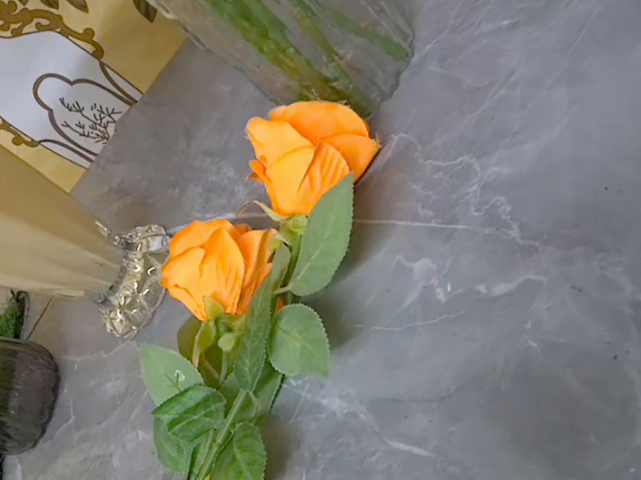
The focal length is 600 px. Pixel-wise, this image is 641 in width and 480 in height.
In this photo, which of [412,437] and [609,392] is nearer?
[609,392]

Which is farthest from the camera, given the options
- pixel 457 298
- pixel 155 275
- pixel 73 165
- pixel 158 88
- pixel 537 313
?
pixel 73 165

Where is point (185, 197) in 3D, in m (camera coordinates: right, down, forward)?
(-0.110, -0.032, 0.478)

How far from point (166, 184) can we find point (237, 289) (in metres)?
0.192

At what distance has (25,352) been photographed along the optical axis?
0.499m

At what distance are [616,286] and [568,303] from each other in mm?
16

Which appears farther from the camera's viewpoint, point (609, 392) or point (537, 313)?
point (537, 313)

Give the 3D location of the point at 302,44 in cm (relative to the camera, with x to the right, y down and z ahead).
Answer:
(-1.3, -9.4, 33.0)

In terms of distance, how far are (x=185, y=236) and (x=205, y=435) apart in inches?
4.34

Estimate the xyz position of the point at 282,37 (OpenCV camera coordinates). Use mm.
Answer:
(-23, -96, 324)

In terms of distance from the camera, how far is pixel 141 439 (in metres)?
0.390

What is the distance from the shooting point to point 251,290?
354 millimetres

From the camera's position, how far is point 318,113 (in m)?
0.339

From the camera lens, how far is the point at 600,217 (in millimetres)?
263

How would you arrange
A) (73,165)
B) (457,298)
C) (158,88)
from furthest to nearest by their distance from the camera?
(73,165) > (158,88) > (457,298)

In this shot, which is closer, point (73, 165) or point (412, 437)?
point (412, 437)

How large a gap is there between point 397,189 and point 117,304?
0.233 m

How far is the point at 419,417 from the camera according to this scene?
0.273 m

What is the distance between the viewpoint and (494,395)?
25.7cm

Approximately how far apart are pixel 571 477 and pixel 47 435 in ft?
1.353

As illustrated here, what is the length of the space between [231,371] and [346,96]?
0.158m

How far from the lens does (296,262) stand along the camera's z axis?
1.084 feet

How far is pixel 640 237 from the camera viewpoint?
9.88 inches
